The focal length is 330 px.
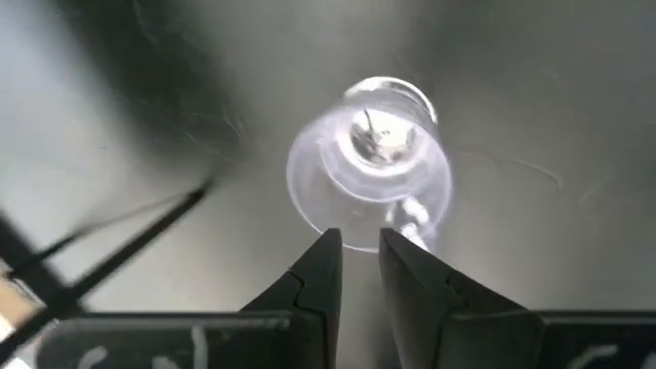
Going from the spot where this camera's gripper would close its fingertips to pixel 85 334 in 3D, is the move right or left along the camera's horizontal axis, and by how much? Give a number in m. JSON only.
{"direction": "left", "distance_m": 0.037}

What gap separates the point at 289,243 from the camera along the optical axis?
29.1 centimetres

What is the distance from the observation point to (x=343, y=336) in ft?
1.097

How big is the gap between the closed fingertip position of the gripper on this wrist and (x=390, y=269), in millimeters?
20

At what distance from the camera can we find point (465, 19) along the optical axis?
183mm

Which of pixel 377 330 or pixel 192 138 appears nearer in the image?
pixel 192 138

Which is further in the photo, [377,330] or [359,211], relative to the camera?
[377,330]

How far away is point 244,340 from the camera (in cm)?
3.6

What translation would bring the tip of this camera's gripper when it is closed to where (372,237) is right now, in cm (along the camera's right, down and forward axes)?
(2.0, 1.6, 12.7)

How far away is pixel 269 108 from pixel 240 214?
0.335ft

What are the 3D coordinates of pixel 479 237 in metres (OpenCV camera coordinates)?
(0.110, 0.036, 0.246)

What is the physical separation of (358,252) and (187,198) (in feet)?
0.511

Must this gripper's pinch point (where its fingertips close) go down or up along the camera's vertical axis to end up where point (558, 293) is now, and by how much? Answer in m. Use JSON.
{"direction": "down", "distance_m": 0.062}

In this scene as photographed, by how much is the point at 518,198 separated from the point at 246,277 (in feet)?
0.807

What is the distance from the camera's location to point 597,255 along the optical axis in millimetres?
231

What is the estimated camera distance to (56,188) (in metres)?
0.328

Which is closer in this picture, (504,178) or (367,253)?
(504,178)

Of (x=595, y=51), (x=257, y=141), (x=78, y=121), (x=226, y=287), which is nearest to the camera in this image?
(x=595, y=51)

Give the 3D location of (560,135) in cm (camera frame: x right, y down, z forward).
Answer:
(13.9, -3.2, 20.0)

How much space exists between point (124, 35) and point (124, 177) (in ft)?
0.414

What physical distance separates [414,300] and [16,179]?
1.410 feet

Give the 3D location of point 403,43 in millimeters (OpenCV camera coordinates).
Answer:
(43, -86, 196)

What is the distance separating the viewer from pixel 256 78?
22.6cm

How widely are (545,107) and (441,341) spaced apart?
0.187 metres

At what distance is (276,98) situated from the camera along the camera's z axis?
23.0 centimetres

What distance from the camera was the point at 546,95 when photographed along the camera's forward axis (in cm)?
19.1

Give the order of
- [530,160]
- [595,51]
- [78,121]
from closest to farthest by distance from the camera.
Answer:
[595,51]
[530,160]
[78,121]
